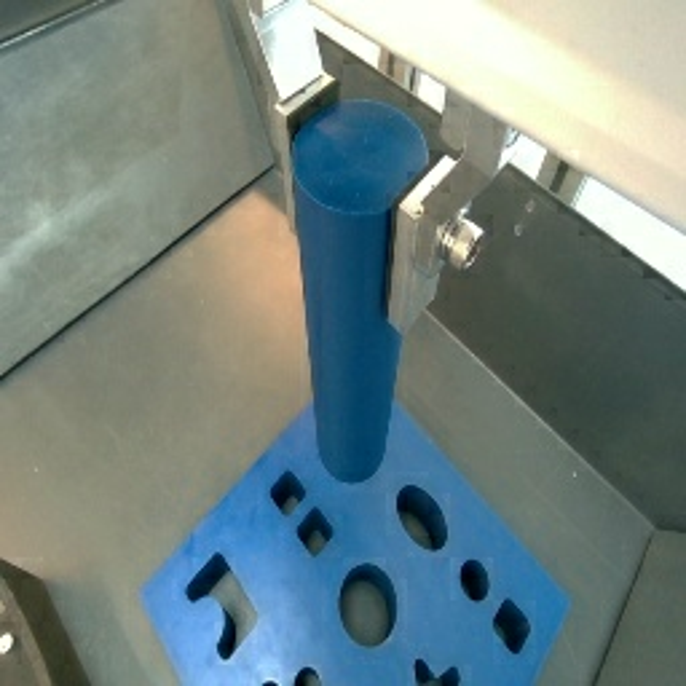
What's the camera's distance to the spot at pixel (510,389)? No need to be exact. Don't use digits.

forty-five centimetres

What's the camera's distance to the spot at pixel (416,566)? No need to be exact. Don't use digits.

thirty-two centimetres

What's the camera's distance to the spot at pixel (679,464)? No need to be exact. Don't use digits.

thirty-five centimetres

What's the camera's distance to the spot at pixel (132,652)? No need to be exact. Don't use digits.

thirty-three centimetres

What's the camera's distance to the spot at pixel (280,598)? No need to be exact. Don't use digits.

thirty-one centimetres

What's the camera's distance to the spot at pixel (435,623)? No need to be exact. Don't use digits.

thirty centimetres

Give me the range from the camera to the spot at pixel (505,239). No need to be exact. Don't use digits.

thirty-seven centimetres

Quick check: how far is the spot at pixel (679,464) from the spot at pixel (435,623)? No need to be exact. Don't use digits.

twenty-three centimetres

